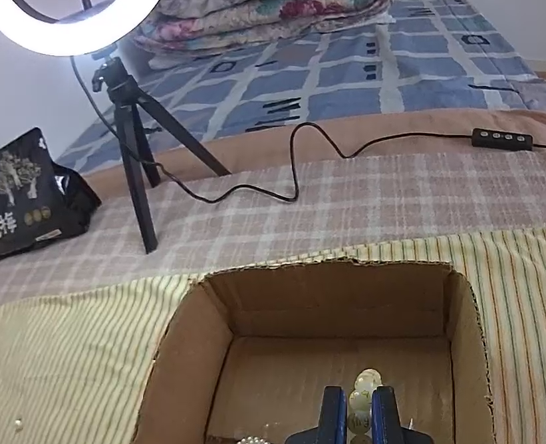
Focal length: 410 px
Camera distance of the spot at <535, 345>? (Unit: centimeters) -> 21.2cm
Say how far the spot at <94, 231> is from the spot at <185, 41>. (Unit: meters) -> 0.775m
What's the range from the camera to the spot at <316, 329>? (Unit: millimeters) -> 261mm
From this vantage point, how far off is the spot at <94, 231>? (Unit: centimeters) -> 49.3cm
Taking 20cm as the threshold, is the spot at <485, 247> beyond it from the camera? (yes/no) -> Yes
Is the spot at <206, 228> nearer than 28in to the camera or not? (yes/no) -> Yes
